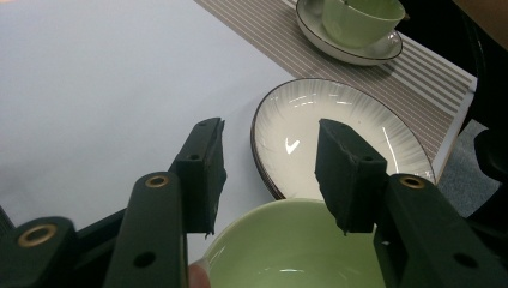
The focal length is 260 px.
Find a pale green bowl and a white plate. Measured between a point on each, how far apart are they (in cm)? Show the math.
Pale green bowl: pixel (358, 21), depth ~ 35.5 cm
White plate: pixel (370, 55), depth ~ 40.2 cm
Gap in the image plane ~ 4.9 cm
Depth gap = 40.2 - 35.5 = 4.7 cm
Straight-line distance = sqrt(gap in the image plane**2 + depth gap**2) = sqrt(4.9**2 + 4.7**2) = 6.8 cm
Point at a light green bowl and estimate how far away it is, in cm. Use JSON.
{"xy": [284, 249], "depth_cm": 15.4}
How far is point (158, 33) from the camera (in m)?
0.340
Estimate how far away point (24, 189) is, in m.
0.197
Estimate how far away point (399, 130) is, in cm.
28.4
